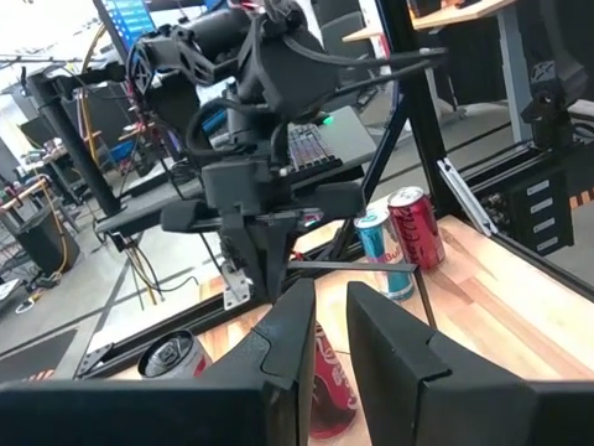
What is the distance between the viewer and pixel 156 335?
751 millimetres

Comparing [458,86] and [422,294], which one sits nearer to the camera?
[422,294]

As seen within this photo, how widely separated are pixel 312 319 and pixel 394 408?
0.023 meters

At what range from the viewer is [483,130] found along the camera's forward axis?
3.055 meters

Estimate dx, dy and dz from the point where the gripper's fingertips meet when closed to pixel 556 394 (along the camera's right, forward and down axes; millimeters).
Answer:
(13, -75, -5)

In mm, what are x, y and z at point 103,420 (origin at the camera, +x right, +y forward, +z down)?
(-17, 35, 17)

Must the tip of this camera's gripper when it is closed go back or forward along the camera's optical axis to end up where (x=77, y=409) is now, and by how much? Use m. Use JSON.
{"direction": "back", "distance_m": 0.075}

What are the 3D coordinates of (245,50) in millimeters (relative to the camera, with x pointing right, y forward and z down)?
(-41, 323, -139)

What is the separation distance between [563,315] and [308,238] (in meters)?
0.494

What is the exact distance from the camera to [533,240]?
777 mm

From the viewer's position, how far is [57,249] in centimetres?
393.9

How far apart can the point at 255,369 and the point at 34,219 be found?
15.220 feet

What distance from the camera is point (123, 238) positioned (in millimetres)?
1160

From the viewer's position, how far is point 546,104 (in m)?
0.704

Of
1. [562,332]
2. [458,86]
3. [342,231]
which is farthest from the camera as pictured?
[458,86]

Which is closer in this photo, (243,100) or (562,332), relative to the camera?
(243,100)

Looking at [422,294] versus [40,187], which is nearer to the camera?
[422,294]

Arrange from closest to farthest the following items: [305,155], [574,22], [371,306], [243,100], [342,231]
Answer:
1. [371,306]
2. [243,100]
3. [342,231]
4. [305,155]
5. [574,22]

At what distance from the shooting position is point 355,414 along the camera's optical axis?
40.1 centimetres

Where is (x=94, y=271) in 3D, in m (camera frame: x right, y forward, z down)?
(-1.901, 3.731, 0.460)

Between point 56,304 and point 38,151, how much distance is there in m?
2.524

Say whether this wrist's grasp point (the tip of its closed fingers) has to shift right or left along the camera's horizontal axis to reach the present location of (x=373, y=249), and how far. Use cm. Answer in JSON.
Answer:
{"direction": "right", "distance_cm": 9.6}

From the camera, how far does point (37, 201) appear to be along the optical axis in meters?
4.577

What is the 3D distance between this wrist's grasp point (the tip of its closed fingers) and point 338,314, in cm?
52.7

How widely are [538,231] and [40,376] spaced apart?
288.3 cm

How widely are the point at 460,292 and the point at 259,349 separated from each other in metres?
0.547

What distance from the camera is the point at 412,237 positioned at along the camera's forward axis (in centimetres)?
59.4
